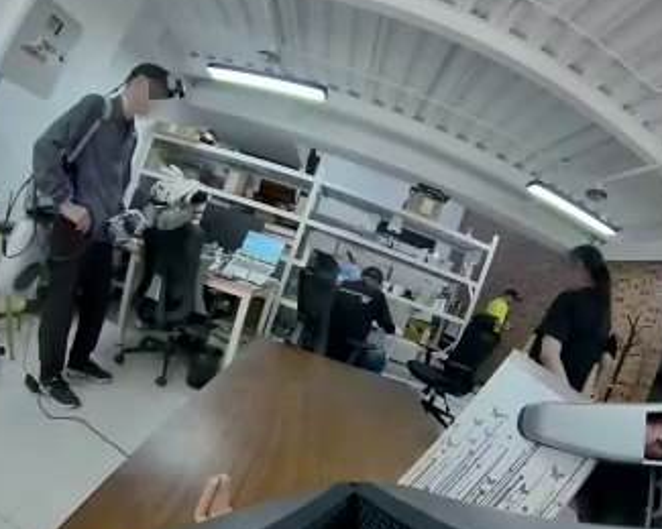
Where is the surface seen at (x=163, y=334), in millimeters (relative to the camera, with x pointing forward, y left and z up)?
(2325, 1373, -536)

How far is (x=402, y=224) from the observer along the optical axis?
129.25 inches

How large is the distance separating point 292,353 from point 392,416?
419 mm

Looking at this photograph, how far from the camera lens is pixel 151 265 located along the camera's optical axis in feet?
5.94

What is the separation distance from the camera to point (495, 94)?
231.1 cm

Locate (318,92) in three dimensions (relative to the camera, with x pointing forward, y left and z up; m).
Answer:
(2.575, 0.119, 1.496)

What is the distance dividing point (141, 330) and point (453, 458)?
9.322ft

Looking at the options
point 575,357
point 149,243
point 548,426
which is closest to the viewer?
point 548,426

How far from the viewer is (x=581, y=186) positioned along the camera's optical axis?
2.85 meters

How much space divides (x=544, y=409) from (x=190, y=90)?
178.00 inches

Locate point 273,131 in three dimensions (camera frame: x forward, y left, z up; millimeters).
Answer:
(3799, 716, 1678)

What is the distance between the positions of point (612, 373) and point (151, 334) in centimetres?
436.0

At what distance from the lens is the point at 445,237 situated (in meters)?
3.24

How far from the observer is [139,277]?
2.00m

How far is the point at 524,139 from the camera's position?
105.55 inches

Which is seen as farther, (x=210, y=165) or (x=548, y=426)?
(x=210, y=165)

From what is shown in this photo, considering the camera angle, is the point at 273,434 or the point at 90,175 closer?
the point at 273,434

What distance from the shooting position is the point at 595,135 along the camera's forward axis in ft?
6.83

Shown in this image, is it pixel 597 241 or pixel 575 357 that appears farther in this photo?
pixel 597 241

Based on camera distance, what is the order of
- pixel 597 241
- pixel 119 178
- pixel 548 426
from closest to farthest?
pixel 548 426
pixel 119 178
pixel 597 241

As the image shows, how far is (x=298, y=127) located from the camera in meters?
3.63

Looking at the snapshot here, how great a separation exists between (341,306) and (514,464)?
2.01 metres

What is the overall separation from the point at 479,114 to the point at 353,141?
1.47 m
